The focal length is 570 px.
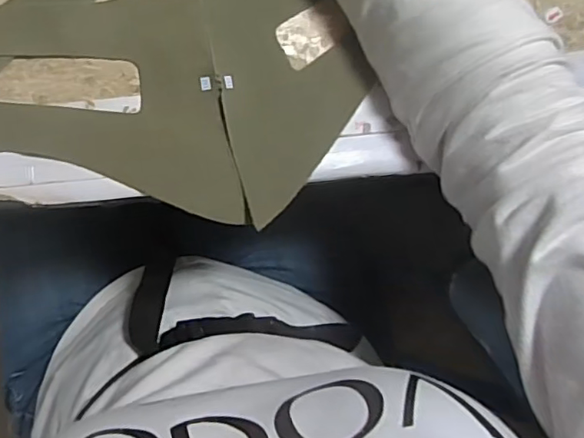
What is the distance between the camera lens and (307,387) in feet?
0.86

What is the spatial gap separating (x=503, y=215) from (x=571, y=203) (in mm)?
29

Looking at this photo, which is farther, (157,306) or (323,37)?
(157,306)

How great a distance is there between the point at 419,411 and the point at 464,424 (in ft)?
0.06

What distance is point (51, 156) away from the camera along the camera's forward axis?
314 mm

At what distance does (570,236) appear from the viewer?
26.5 cm

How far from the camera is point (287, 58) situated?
343 millimetres

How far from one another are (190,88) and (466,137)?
0.15m

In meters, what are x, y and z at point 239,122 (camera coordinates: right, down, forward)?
(-0.033, -0.058, 0.335)

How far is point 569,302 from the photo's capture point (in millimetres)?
260

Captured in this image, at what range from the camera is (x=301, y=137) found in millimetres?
349

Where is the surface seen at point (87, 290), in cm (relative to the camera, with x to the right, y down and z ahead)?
(-18.9, 6.6, 50.5)

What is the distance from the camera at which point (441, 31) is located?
0.30m

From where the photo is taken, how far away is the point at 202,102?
32.9 cm

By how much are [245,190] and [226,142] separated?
0.099ft

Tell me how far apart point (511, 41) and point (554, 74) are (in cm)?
2.6

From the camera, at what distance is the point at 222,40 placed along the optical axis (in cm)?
32.7

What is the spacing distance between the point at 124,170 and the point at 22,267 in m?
0.26

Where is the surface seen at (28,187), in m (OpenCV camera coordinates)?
(-0.155, -0.018, 0.312)
